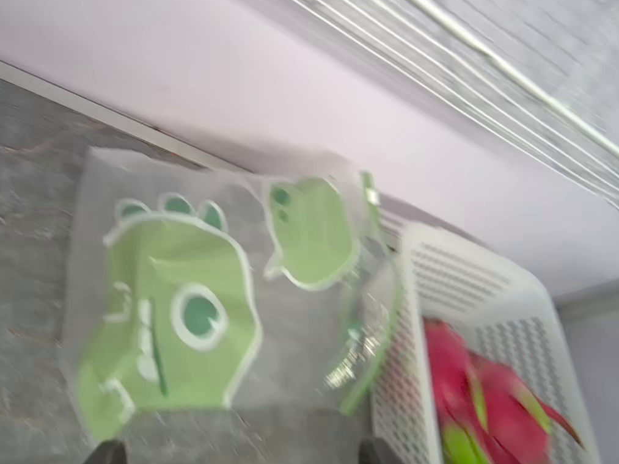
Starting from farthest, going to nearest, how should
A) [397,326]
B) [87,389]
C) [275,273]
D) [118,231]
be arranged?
[397,326], [275,273], [118,231], [87,389]

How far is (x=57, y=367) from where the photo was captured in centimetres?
29.5

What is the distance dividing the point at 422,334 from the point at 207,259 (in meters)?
0.222

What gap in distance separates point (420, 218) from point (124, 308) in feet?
1.570

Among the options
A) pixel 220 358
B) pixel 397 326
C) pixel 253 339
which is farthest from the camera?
pixel 397 326

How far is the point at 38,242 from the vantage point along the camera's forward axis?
12.55 inches

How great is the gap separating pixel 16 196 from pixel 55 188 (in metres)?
0.034

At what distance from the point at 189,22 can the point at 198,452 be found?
1.183 ft

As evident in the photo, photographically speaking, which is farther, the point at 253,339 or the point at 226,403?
the point at 253,339

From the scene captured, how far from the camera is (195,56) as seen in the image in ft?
1.307

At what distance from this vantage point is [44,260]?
31.8cm

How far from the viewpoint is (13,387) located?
0.272 metres

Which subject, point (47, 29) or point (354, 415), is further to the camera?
point (354, 415)

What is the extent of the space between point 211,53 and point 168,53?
0.142 ft

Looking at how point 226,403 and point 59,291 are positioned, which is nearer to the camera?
point 226,403

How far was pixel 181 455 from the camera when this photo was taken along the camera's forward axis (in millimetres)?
331

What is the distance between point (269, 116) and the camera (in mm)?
466

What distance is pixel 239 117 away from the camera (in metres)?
0.463

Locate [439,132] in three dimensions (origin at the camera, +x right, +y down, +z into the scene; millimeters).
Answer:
(141, -105, 500)

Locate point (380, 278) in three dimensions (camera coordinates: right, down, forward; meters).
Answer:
(0.066, 0.043, 0.428)

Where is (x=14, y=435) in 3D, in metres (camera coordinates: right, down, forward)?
(-0.212, 0.137, 0.263)

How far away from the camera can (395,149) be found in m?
0.521

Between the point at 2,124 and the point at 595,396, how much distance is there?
3.055 ft
